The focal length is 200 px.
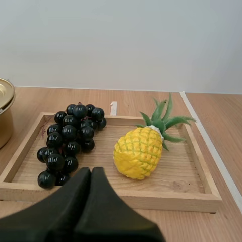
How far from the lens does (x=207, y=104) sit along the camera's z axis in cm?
43.9

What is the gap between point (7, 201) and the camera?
0.231 m

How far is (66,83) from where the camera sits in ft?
1.555

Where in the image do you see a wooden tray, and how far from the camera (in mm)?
[130, 198], 221 mm

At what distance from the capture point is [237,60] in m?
0.437

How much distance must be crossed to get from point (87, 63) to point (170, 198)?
1.117ft

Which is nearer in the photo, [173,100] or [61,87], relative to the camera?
[173,100]

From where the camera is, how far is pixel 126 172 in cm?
23.7

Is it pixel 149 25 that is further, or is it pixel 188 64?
pixel 188 64

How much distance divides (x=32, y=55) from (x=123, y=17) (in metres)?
0.219

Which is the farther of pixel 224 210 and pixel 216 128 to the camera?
pixel 216 128

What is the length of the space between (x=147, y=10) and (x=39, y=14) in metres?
0.215

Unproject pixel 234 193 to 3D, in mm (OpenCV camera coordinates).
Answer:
(146, 94, 254)

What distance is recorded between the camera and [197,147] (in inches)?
11.30

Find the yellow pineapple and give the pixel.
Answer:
(139, 152)

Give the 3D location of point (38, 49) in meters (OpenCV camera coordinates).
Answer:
(-0.182, -0.159, 0.426)

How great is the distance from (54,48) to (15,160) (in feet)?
0.902

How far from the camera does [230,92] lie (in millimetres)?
483

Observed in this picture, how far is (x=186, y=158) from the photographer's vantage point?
11.45 inches
